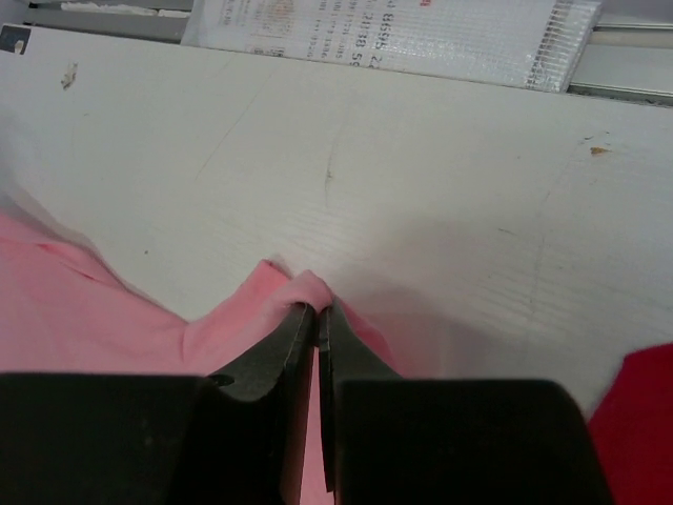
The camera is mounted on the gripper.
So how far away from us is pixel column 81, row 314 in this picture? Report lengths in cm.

35.3 centimetres

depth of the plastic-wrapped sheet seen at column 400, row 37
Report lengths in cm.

24.1 centimetres

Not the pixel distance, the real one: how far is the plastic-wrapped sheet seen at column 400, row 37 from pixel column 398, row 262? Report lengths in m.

0.136 metres

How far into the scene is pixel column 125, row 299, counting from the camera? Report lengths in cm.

32.4 centimetres

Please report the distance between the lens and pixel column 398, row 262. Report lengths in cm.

21.0 centimetres

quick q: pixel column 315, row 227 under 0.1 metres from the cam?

No

